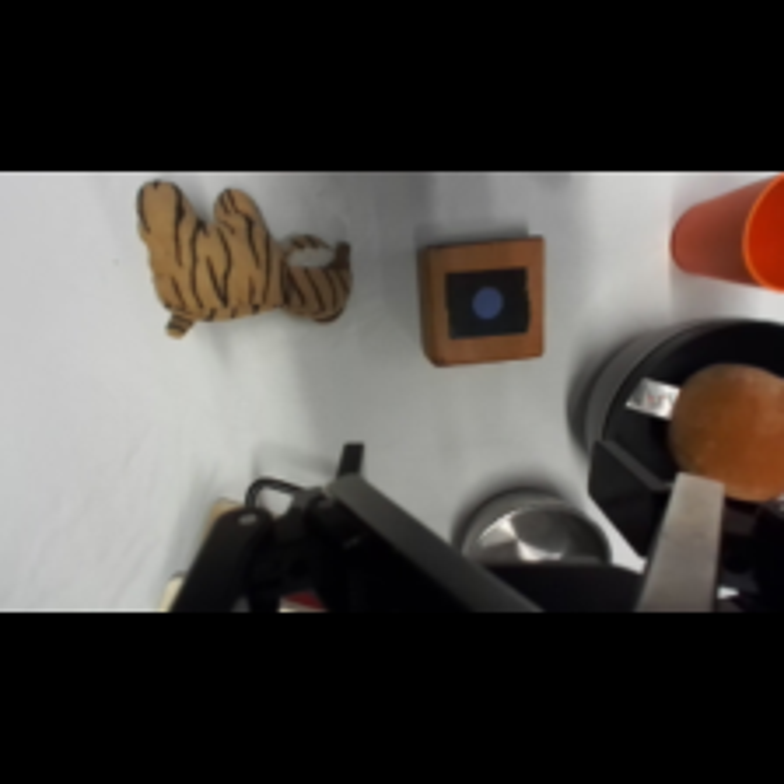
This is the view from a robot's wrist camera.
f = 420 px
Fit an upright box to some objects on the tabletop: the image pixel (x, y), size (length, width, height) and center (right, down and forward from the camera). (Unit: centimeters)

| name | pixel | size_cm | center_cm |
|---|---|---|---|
| tiger plush toy | [229, 267] | [12.2, 8.8, 7.2] | [-9.1, -9.2, 29.5] |

